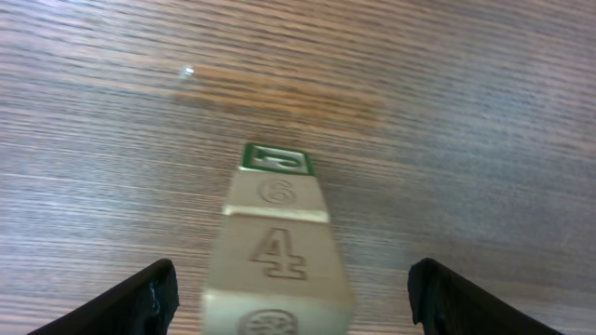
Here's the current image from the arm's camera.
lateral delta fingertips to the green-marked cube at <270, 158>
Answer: Left 0.011 m.
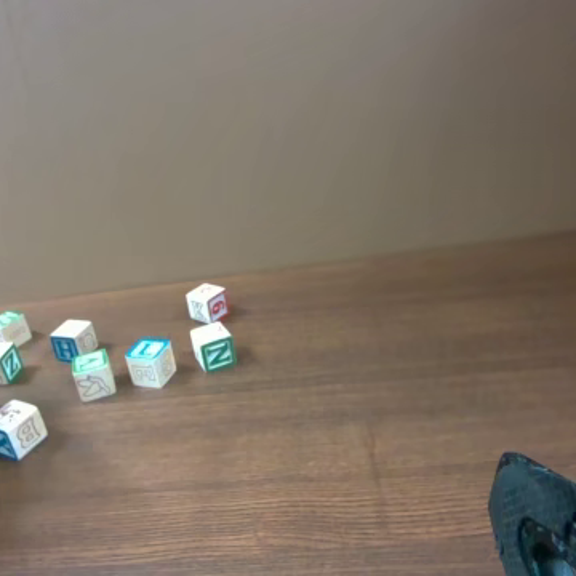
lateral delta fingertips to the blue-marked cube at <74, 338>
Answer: Left 0.161 m.
